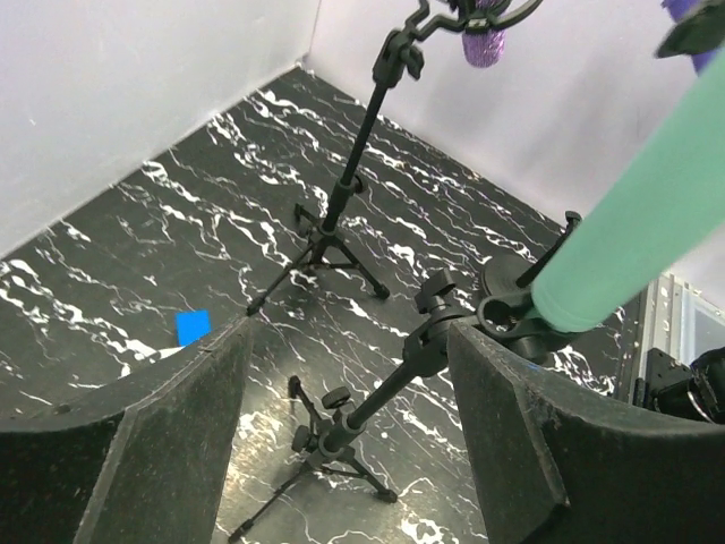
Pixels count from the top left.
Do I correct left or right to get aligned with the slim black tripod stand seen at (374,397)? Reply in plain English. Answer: For the slim black tripod stand seen at (374,397), it's right.
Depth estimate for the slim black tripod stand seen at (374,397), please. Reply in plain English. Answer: That's 0.272 m.
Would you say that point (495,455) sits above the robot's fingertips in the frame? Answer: No.
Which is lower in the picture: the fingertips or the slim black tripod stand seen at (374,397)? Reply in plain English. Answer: The slim black tripod stand seen at (374,397) is lower in the picture.
